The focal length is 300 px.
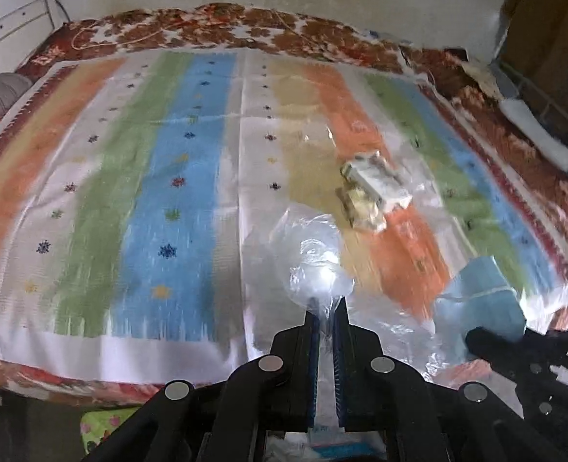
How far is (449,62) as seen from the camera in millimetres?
993

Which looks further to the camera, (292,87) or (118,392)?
(292,87)

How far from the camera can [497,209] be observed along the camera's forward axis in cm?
49.5

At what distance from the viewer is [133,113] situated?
51.7cm

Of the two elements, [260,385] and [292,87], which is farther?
[292,87]

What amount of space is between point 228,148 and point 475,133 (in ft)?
2.427

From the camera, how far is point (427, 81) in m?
0.926

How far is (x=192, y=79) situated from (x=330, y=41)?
0.591 metres

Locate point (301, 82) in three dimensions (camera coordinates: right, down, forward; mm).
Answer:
(33, -373, 688)

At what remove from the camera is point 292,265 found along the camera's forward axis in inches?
5.19

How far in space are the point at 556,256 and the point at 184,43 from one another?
3.890 ft

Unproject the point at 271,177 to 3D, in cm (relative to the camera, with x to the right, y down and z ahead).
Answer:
(-1.9, -8.0, 44.7)

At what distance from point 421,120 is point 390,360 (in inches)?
30.67

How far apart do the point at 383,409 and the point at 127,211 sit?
391 mm

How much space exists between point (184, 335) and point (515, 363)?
28.0cm

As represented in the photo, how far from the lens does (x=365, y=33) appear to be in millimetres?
995

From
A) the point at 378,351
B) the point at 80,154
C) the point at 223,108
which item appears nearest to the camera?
the point at 378,351

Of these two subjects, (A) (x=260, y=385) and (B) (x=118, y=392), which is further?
(B) (x=118, y=392)

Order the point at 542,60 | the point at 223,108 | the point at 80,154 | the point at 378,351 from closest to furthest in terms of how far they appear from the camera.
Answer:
the point at 378,351
the point at 80,154
the point at 223,108
the point at 542,60

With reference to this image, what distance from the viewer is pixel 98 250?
32.0 centimetres

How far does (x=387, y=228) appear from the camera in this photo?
412 mm

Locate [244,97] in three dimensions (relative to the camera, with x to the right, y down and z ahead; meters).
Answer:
(-0.091, -0.286, 0.597)

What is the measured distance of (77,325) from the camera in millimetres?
260
